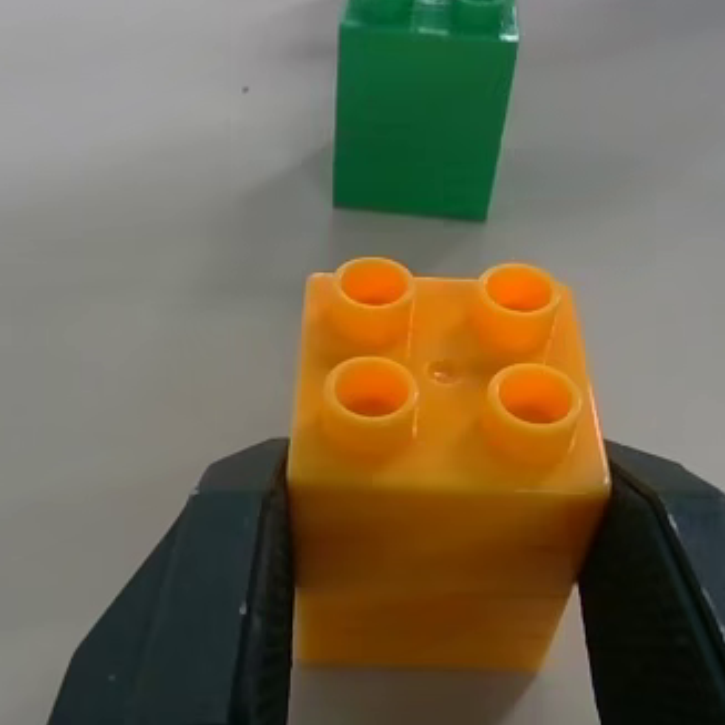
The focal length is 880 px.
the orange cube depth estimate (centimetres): 8.5
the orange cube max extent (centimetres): 4.5
